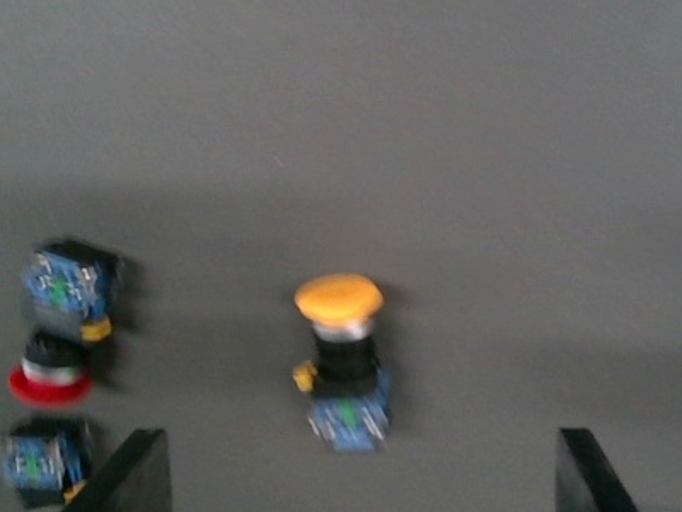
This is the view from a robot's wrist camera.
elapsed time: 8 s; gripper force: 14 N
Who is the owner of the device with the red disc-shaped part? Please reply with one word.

Unknown

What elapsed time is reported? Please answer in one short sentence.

The reported elapsed time is 8 seconds.

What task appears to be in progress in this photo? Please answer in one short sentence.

The gripper appears to be approaching small electronic push-button devices, perhaps to press or grasp one.

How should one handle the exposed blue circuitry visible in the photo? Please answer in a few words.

Gently, by the edges.

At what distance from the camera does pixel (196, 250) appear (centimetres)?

34.1 centimeters

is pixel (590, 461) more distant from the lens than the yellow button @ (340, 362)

no

